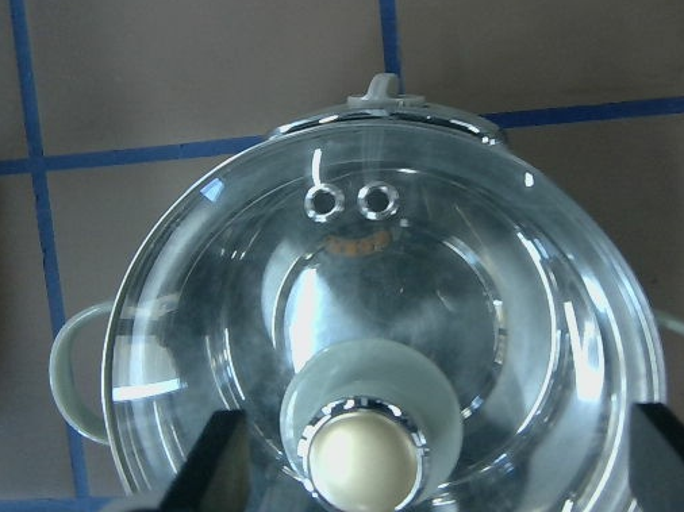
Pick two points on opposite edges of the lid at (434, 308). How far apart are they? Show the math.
True size ≈ 22.7 cm
Endpoints: (115, 308), (646, 308)
Size in pixels = 646 - 115 = 531 px
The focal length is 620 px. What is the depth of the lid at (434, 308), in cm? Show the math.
Distance = focal length × true size / size in pixels = 620 × 22.7 / 531 = 26.5 cm
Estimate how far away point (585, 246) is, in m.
0.26
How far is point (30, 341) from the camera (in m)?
0.43
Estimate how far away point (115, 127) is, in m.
0.41
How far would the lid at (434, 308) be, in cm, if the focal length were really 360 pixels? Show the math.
Distance = focal length × true size / size in pixels = 360 × 22.7 / 531 = 15.4 cm
